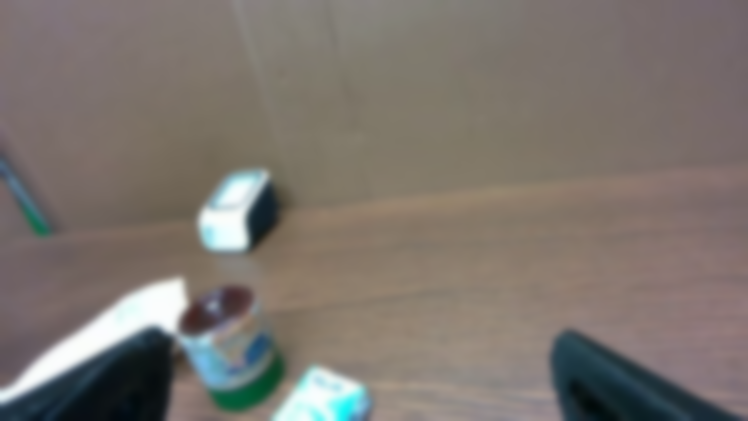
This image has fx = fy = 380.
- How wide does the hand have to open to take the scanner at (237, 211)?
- approx. 11.7 cm
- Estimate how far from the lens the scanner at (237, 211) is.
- approx. 57.1 cm
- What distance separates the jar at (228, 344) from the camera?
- approx. 29.1 cm
